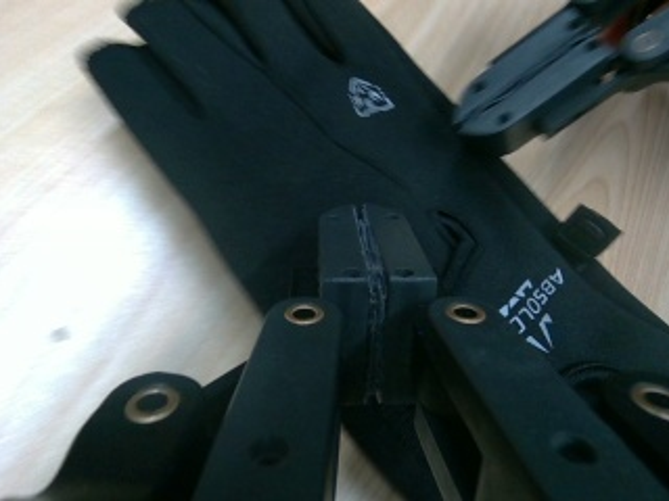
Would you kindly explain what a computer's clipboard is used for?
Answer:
A clipboard temporarily holds copied or cut data so that it can be pasted elsewhere.
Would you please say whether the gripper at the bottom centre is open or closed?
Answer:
It is closed.
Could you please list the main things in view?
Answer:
Black glove, two black grippers, light wooden surface
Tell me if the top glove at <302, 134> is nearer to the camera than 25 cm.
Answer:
Yes.
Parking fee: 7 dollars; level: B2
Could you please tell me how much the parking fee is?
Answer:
The parking fee is 7 dollars.
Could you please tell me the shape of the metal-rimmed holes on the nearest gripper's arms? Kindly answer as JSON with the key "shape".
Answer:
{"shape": "round"}
